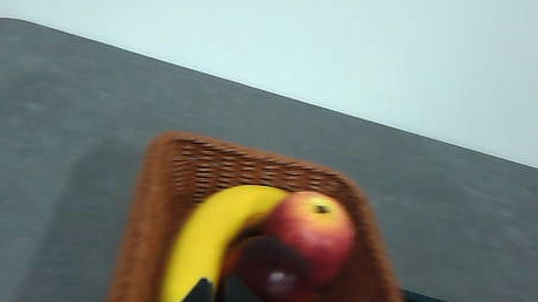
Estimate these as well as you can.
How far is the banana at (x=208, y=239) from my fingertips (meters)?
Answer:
0.260 m
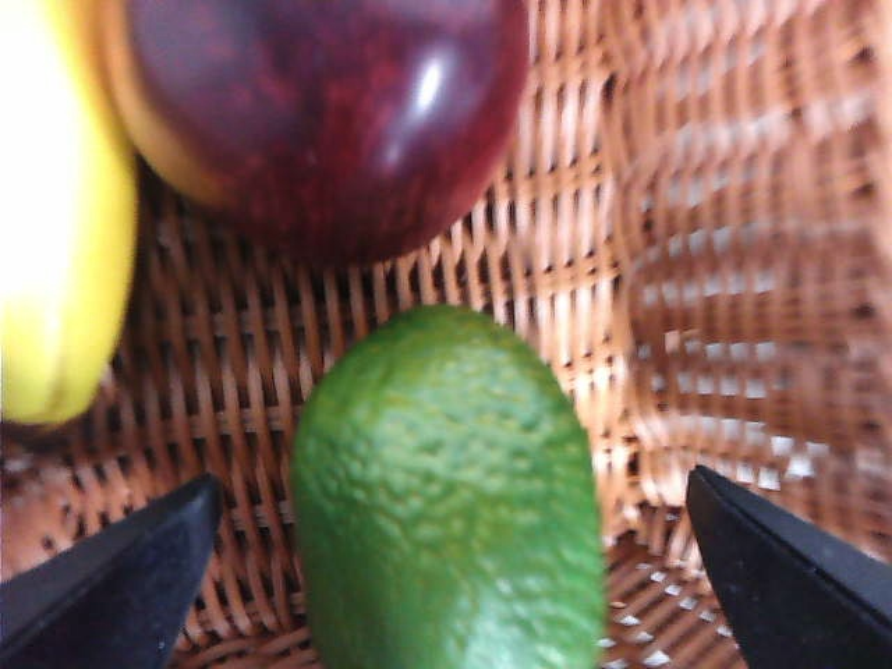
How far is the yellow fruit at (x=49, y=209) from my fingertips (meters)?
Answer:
0.085 m
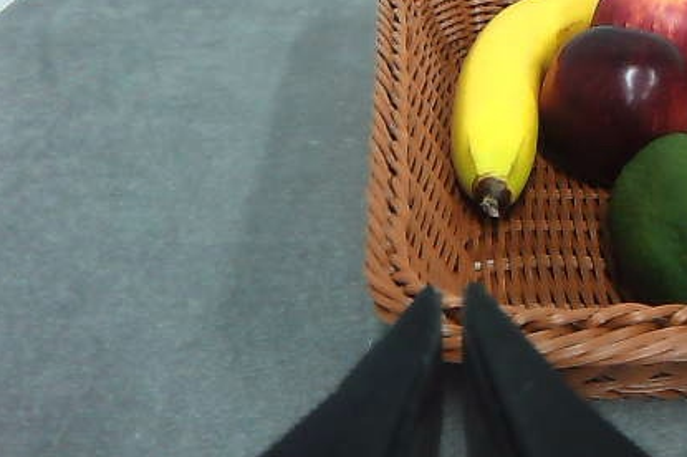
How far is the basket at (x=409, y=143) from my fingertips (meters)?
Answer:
0.141 m
